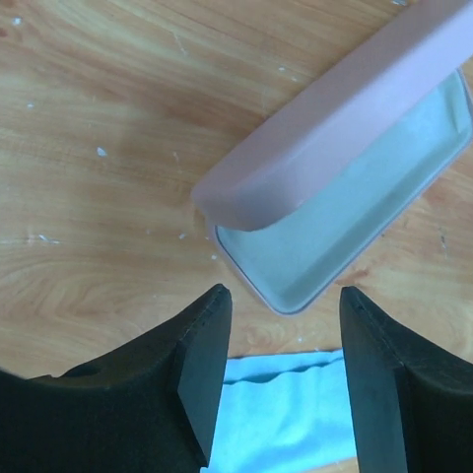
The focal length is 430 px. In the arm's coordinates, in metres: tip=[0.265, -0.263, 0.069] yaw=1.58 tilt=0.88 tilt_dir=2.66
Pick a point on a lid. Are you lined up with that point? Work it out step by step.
Lid: at (283, 165)
Going straight down, the gripper lands at: (225, 266)
Gap right in the image ~ -0.016 m (as if seen from straight overhead; perspective puts the point's pixel right of the landing spot)
Gap up in the image ~ 0.042 m
Image right, in the arm's axes = (cos(yaw), sin(yaw)) = (cos(1.58), sin(1.58)) = (-0.009, 1.000)
Image up, in the arm's axes = (-sin(yaw), cos(yaw)) = (-1.000, -0.009)
Move = gap right * image right + gap up * image up = -0.016 * (-0.009, 1.000) + 0.042 * (-1.000, -0.009) = (-0.042, -0.016) m
New position = tip + move = (0.265, -0.263) + (-0.042, -0.016) = (0.223, -0.279) m
Distance to move = sqrt((-0.042)**2 + (-0.016)**2) = 0.045 m
Lined up (within 0.02 m)? 0.045 >= 0.02, so no
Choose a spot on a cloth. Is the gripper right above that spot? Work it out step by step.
Cloth: at (283, 428)
Going straight down, the gripper lands at: (225, 266)
Gap right in the image ~ 0.034 m
Gap up in the image ~ -0.092 m
Image right, in the arm's axes = (cos(yaw), sin(yaw)) = (cos(1.58), sin(1.58)) = (-0.009, 1.000)
Image up, in the arm's axes = (-sin(yaw), cos(yaw)) = (-1.000, -0.009)
Move = gap right * image right + gap up * image up = 0.034 * (-0.009, 1.000) + (-0.092) * (-1.000, -0.009) = (0.092, 0.035) m
New position = tip + move = (0.265, -0.263) + (0.092, 0.035) = (0.357, -0.228) m
Distance to move = sqrt(0.092**2 + 0.035**2) = 0.098 m
Lined up (within 0.02 m)? 0.098 >= 0.02, so no
